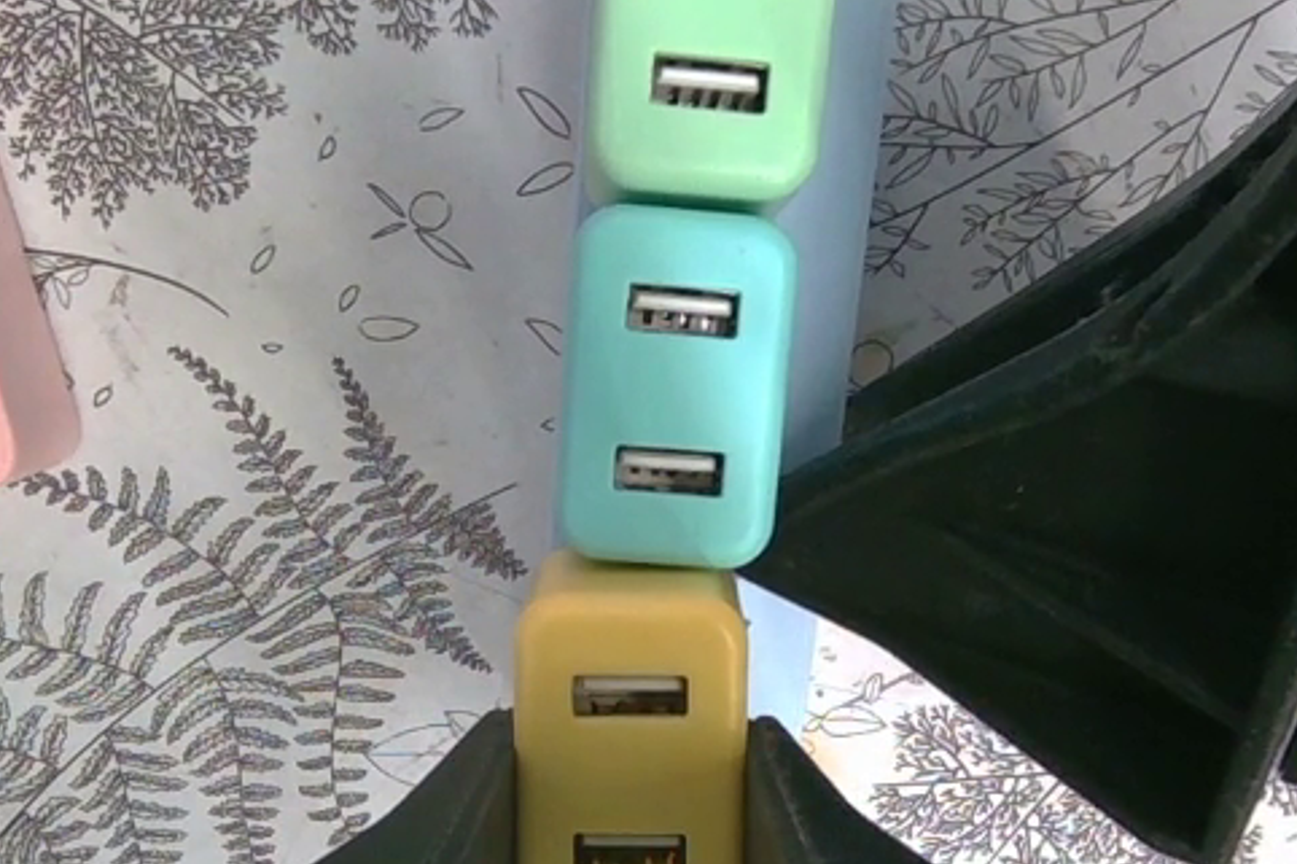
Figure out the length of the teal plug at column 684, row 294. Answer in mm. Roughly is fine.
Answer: Based on the photo, the length of the teal plug at column 684, row 294 is estimated at 39 millimeters.
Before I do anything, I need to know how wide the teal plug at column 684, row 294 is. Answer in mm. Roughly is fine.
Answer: The breadth of the teal plug at column 684, row 294 is about 24 millimeters.
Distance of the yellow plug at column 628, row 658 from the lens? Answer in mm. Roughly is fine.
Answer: Looking through the camera, the yellow plug at column 628, row 658 is about 123 millimeters away.
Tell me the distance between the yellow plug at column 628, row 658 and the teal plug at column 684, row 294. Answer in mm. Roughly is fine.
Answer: The yellow plug at column 628, row 658 and the teal plug at column 684, row 294 are 41 millimeters apart.
